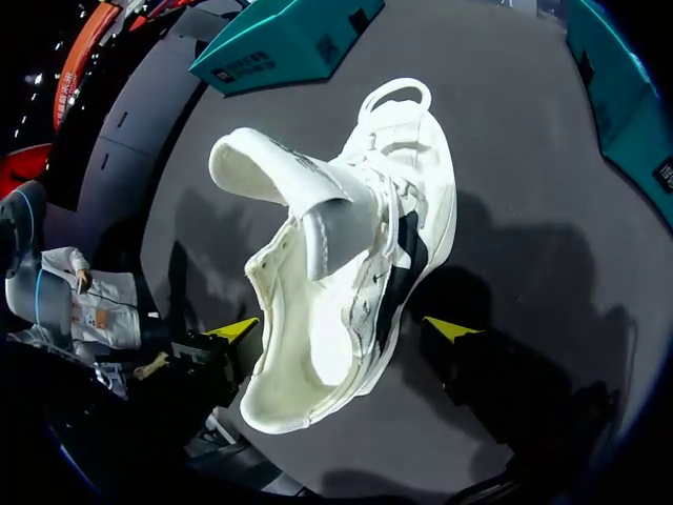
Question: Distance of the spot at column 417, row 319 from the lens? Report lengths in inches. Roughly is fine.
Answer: Close to 7 inches.

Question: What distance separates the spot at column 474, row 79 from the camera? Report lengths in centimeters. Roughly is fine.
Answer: It's 18 centimeters away.

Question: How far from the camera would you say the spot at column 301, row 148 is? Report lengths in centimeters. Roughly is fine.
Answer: 28 centimeters, roughly.

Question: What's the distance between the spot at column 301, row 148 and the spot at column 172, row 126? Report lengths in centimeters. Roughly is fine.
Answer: It's about 239 centimeters.

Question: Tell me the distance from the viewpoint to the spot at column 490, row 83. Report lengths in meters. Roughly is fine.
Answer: It's 0.17 meters away.

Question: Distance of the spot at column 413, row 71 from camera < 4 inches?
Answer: no

